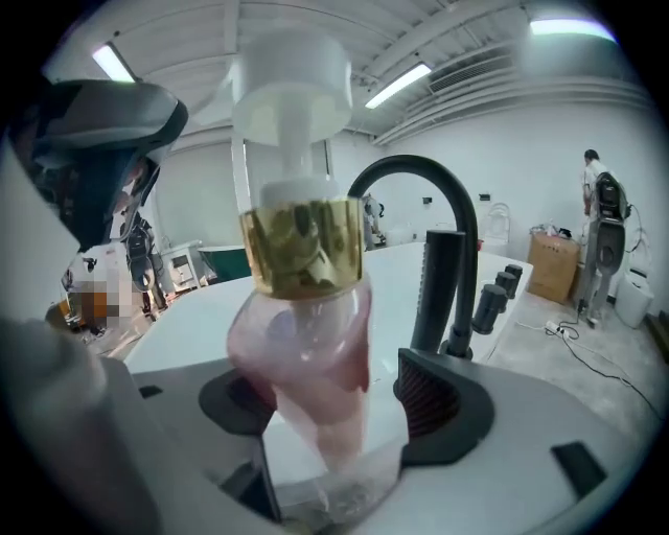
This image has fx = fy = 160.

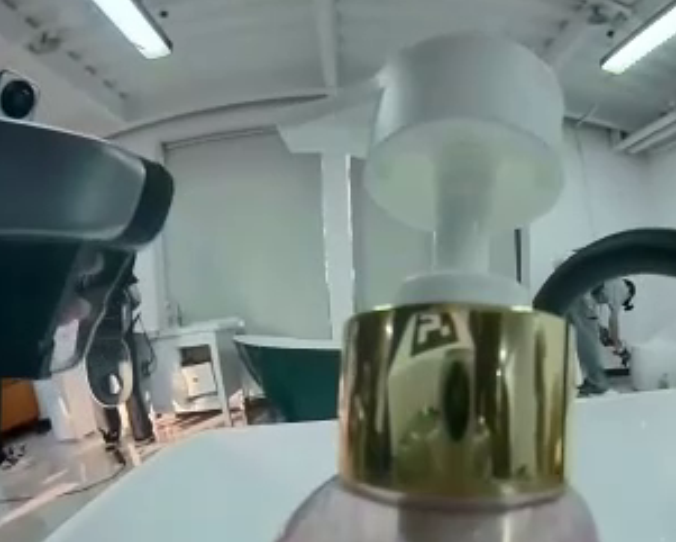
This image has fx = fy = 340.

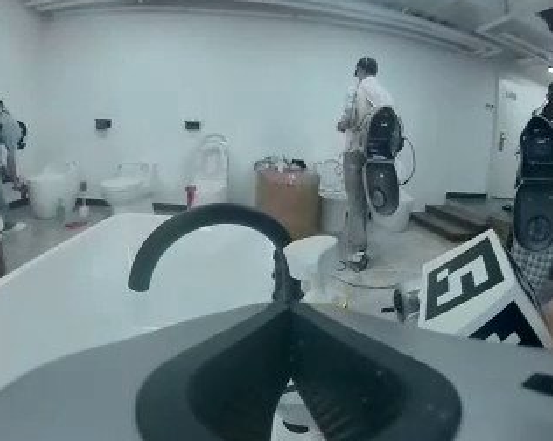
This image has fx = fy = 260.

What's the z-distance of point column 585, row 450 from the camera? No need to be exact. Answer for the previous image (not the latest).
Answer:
0.6 m
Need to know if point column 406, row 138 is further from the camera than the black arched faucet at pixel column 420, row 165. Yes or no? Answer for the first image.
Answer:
yes
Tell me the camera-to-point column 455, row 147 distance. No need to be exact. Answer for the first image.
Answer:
2.1 m
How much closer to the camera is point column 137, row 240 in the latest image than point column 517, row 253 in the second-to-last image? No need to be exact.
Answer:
2.3 m
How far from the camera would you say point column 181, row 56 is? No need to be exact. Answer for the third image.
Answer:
2.9 m
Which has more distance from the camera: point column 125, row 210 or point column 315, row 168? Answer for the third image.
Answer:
point column 315, row 168
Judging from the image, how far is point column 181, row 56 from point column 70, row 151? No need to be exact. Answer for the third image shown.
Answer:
2.0 m
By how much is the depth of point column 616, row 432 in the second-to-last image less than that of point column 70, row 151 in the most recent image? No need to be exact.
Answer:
2.5 m
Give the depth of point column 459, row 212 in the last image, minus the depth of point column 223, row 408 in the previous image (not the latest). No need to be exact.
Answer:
0.6 m
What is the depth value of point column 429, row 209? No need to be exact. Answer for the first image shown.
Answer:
3.1 m
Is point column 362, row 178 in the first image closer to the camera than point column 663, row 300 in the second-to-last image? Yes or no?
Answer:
yes
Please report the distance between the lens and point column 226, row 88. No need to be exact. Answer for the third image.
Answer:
3.0 m
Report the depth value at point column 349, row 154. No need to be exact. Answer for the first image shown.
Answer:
3.2 m
